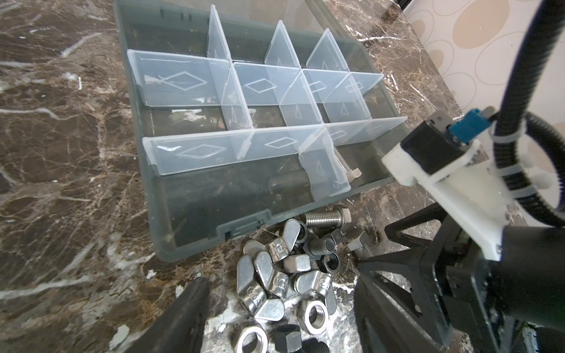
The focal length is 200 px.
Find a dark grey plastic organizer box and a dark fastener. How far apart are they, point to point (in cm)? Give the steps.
Dark grey plastic organizer box: pixel (248, 183), depth ≈ 19.9 cm
Dark fastener: pixel (287, 332), depth ≈ 15.1 cm
Gap across the image ≈ 11.2 cm
Depth gap = 19.9 - 15.1 = 4.8 cm
Straight-line distance = √(gap across the image² + depth gap²) = √(11.2² + 4.8²) = 12.2 cm
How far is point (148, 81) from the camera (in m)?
0.156
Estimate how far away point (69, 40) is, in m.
0.178
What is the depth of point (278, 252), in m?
0.171
